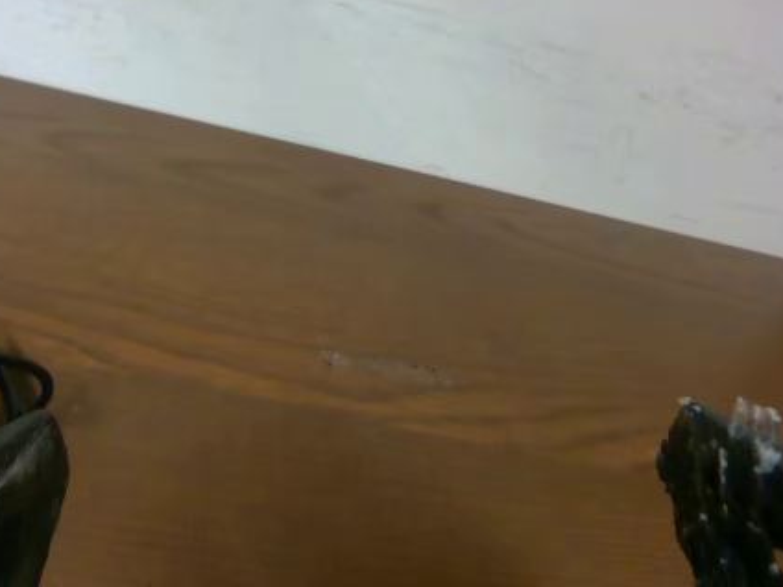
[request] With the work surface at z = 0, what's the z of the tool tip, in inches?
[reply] 6.5
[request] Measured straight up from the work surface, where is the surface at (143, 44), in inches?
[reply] 2.5
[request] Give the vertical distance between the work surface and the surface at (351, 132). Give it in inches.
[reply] 1.0
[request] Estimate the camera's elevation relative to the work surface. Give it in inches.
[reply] 9.6
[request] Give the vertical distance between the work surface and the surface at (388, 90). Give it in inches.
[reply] 2.9
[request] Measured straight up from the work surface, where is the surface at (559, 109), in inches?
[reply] 3.8
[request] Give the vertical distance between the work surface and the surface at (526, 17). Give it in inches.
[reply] 6.7
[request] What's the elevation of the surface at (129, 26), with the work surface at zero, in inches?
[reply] 3.0
